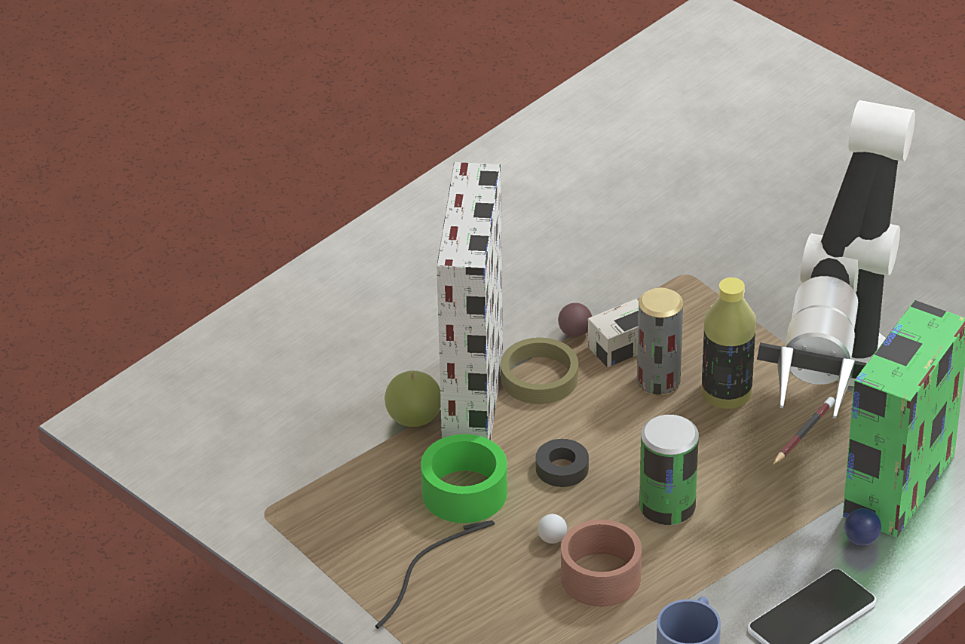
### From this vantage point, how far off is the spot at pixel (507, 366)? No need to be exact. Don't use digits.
Three hundred ninety-one centimetres.

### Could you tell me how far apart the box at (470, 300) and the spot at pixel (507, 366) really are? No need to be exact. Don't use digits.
Twenty-seven centimetres.

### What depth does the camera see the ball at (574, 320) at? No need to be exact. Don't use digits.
Three hundred ninety-six centimetres.

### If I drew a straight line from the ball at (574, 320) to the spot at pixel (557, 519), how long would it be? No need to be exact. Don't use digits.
Thirty-five centimetres.

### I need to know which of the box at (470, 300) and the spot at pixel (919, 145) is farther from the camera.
The spot at pixel (919, 145).

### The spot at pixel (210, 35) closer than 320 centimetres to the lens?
No.

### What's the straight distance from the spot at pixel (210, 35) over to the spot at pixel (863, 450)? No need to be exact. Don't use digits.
Two hundred eighteen centimetres.

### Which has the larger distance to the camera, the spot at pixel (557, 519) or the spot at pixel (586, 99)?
The spot at pixel (586, 99).

